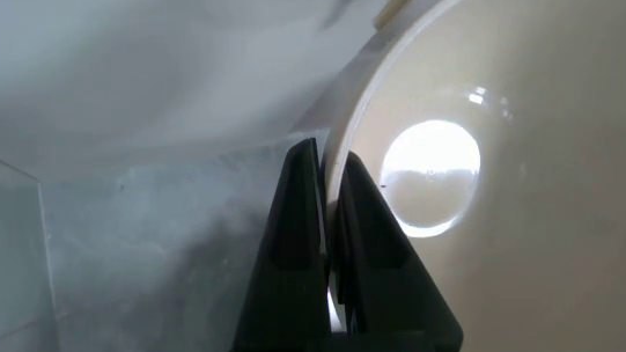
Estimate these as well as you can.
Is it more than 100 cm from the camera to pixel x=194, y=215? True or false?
false
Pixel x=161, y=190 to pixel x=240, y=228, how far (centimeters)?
17.5
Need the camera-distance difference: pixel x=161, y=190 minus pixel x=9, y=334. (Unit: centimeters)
25.3
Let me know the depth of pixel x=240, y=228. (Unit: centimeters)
78.2
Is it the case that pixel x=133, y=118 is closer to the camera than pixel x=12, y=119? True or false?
false
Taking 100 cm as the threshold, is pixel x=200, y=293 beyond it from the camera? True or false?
false
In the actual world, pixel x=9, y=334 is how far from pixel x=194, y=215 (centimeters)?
34.3
